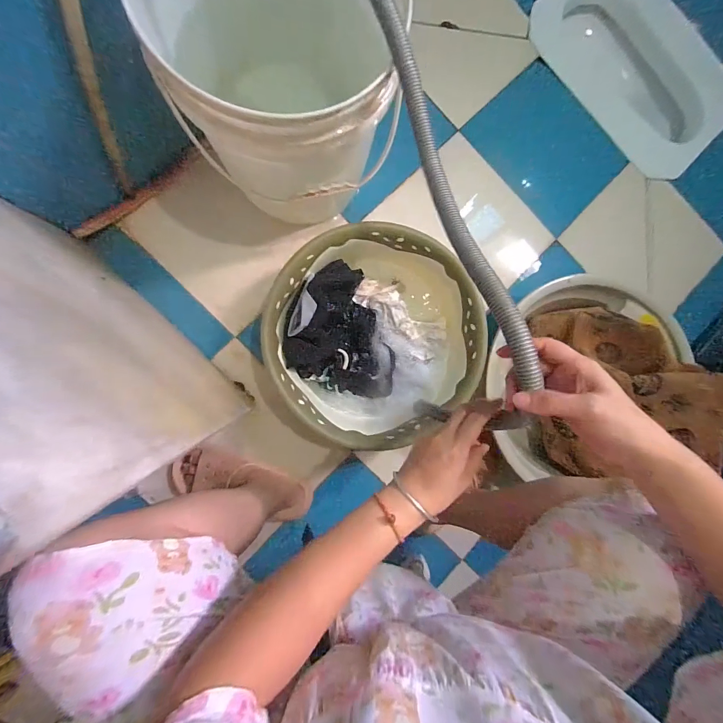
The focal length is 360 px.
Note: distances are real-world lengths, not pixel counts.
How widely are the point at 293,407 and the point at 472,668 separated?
0.41 metres

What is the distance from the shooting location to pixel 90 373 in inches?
13.56

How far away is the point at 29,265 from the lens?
40.6 cm

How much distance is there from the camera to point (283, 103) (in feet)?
2.29

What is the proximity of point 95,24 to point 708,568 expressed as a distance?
92.3 cm

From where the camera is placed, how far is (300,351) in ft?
2.11

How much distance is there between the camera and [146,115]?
590mm

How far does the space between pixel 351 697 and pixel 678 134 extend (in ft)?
4.53

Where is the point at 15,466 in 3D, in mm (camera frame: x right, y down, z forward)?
(-177, 53, 200)

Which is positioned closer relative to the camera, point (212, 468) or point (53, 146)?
point (53, 146)

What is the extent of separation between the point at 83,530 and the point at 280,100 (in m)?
0.76

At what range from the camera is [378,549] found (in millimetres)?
346

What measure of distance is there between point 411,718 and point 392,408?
0.49 m

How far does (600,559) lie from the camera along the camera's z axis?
0.35m

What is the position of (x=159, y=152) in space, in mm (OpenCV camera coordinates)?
(-354, -375, 635)

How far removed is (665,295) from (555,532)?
3.009 ft

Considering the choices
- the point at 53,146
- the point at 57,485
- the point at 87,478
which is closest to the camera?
the point at 57,485

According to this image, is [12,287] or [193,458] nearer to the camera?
[12,287]

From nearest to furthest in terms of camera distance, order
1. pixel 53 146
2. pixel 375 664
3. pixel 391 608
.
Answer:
1. pixel 375 664
2. pixel 391 608
3. pixel 53 146

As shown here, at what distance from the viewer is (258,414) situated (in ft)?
2.40

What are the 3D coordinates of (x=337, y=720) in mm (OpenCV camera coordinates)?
(-13, 221, 238)

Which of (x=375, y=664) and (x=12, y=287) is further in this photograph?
(x=12, y=287)

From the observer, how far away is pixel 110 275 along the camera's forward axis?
621mm
